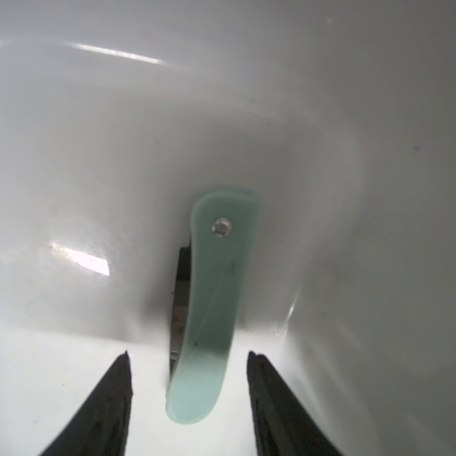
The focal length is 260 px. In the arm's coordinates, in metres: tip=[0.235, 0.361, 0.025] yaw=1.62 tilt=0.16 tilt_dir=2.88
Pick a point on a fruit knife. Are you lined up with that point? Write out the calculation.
Fruit knife: at (208, 308)
Spot straight below the gripper: (197, 365)
Gap right in the image ≈ 0.004 m
Gap up in the image ≈ 0.023 m
Image right, in the arm's axes = (cos(yaw), sin(yaw)) = (cos(1.62), sin(1.62)) = (-0.049, 0.999)
Image up, in the arm's axes = (-sin(yaw), cos(yaw)) = (-0.999, -0.049)
Move = gap right · image right + gap up · image up = 0.004 · (-0.049, 0.999) + 0.023 · (-0.999, -0.049) = (-0.023, 0.003) m
Target = tip + move = (0.235, 0.361) + (-0.023, 0.003) = (0.212, 0.364) m
Length of the move = √((-0.023)² + 0.003²) = 0.023 m
Lined up (within 0.02 m)? 0.023 ≥ 0.02, so no
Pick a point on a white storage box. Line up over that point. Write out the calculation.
White storage box: at (19, 165)
Spot straight below the gripper: (197, 365)
Gap right in the image ≈ -0.053 m
Gap up in the image ≈ 0.070 m
Image right, in the arm's axes = (cos(yaw), sin(yaw)) = (cos(1.62), sin(1.62)) = (-0.049, 0.999)
Image up, in the arm's axes = (-sin(yaw), cos(yaw)) = (-0.999, -0.049)
Move = gap right · image right + gap up · image up = -0.053 · (-0.049, 0.999) + 0.070 · (-0.999, -0.049) = (-0.067, -0.056) m
Target = tip + move = (0.235, 0.361) + (-0.067, -0.056) = (0.168, 0.305) m
Length of the move = √((-0.067)² + (-0.056)²) = 0.087 m
Lined up before moving (within 0.02 m)? 0.087 ≥ 0.02, so no
